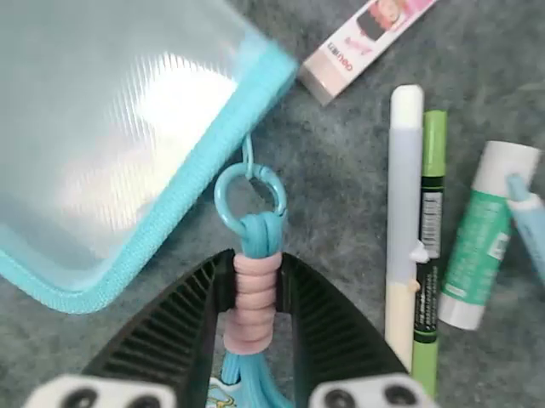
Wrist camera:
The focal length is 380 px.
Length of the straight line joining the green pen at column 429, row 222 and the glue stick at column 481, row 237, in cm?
2.1 centimeters.

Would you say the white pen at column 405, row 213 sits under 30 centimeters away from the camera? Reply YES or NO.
YES.

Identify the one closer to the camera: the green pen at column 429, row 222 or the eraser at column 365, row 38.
The eraser.

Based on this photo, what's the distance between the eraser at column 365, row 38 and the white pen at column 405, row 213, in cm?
7.3 centimeters.

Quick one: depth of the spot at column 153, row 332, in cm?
9.1 centimeters.

